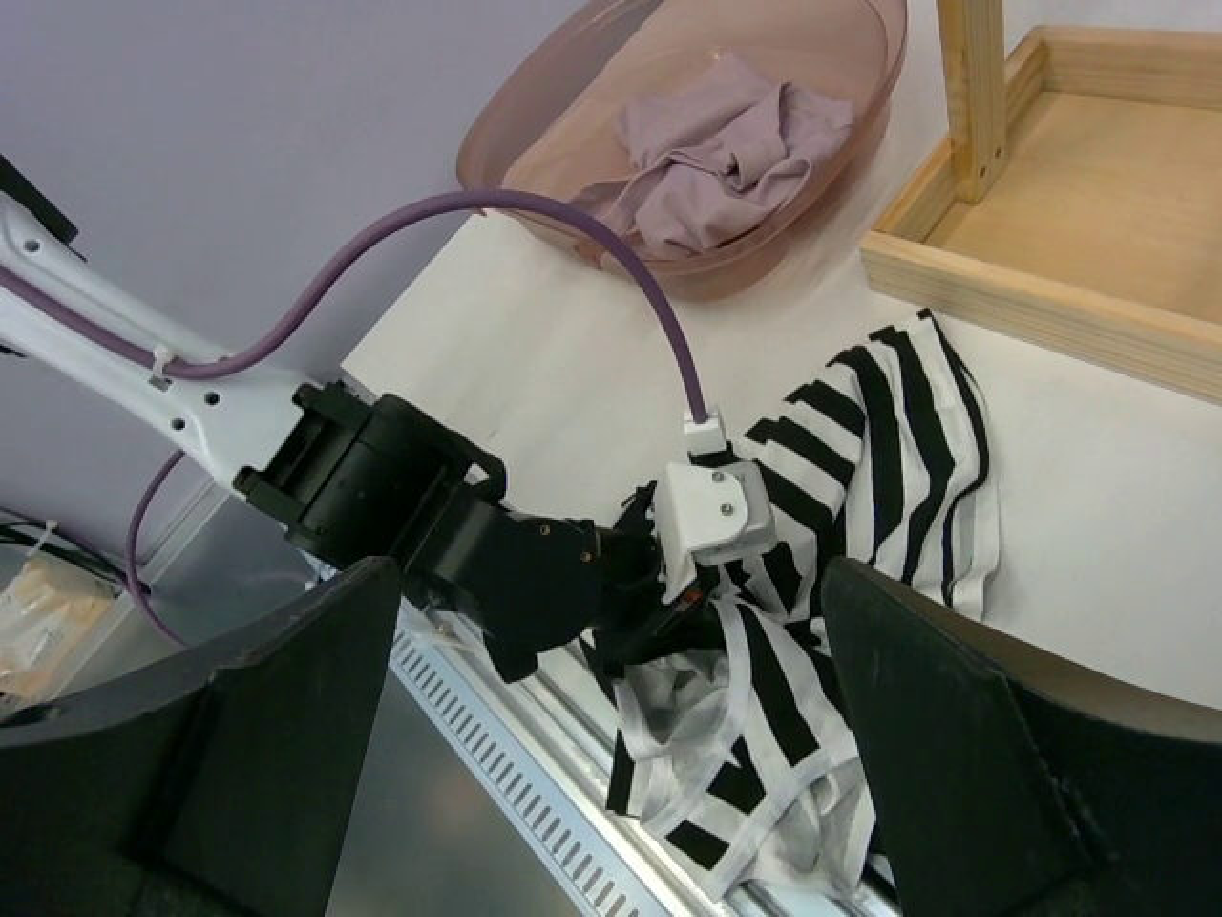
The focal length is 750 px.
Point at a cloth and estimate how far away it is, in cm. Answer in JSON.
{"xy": [736, 768], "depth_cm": 41.7}
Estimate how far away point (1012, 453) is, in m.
0.48
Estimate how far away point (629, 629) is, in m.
0.40
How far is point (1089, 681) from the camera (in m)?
0.08
